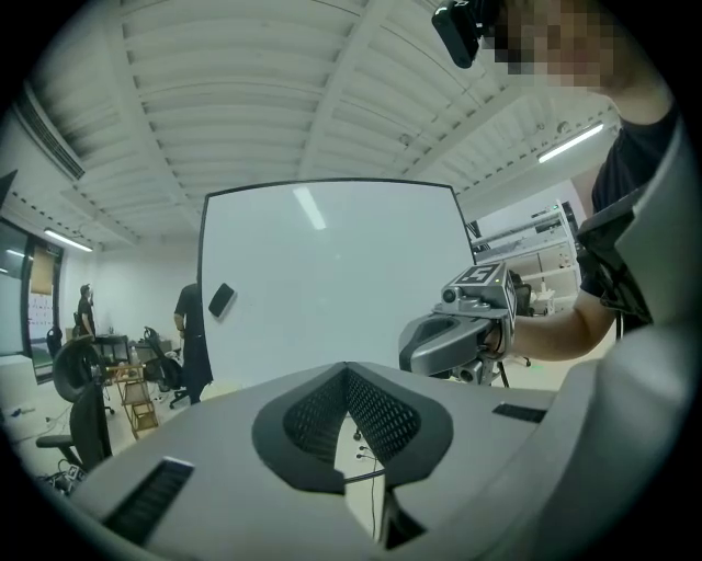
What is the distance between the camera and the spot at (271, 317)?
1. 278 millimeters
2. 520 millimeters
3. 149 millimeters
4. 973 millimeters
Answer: 2.
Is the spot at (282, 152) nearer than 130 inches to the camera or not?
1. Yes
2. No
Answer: 1.
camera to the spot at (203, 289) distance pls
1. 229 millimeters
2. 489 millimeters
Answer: 2.
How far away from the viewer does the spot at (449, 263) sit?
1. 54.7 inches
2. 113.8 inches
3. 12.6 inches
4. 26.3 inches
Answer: 4.
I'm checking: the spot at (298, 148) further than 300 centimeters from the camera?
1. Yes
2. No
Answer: 2.
